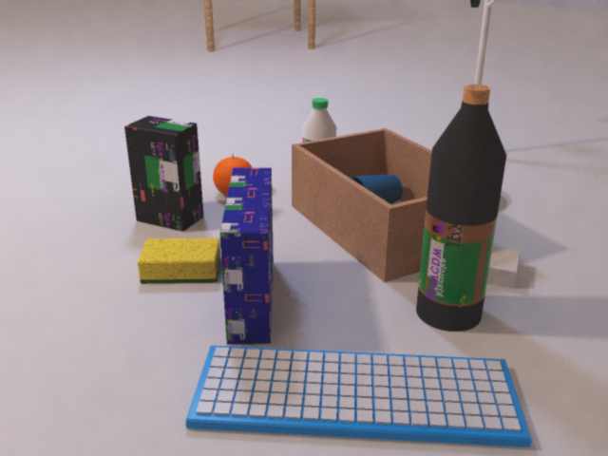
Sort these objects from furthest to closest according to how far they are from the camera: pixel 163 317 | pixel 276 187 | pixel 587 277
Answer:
pixel 276 187
pixel 587 277
pixel 163 317

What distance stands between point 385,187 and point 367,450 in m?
0.559

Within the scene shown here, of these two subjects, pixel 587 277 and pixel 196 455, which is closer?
pixel 196 455

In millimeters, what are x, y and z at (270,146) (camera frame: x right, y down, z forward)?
(-77, -186, 1472)

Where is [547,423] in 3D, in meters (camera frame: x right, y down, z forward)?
(0.263, 0.211, 0.694)

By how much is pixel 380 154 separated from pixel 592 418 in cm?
64.9

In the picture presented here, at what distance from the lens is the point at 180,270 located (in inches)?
36.74

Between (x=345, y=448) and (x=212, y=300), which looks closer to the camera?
(x=345, y=448)

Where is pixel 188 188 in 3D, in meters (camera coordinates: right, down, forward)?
(-0.194, -0.066, 1.078)

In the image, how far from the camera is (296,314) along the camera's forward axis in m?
0.873

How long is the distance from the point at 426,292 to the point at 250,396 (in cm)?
27.6

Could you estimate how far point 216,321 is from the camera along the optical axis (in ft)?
2.818

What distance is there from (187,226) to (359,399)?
0.511 m

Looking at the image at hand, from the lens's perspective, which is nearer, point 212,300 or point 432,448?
point 432,448

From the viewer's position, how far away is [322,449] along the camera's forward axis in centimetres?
65.9

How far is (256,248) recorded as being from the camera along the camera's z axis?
752 mm

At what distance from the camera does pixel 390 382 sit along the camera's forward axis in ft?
2.385

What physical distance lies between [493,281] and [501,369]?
21.8cm

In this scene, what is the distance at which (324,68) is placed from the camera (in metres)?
2.159

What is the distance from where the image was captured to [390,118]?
1.669m

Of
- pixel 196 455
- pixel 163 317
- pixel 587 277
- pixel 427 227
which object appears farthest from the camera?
pixel 587 277

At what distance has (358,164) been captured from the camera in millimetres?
1207

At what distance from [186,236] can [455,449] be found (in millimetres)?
587
